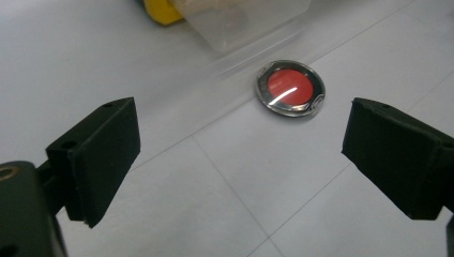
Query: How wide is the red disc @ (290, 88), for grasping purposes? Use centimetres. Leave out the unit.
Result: 3.9
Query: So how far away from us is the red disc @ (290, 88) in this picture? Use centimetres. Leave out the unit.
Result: 20.5
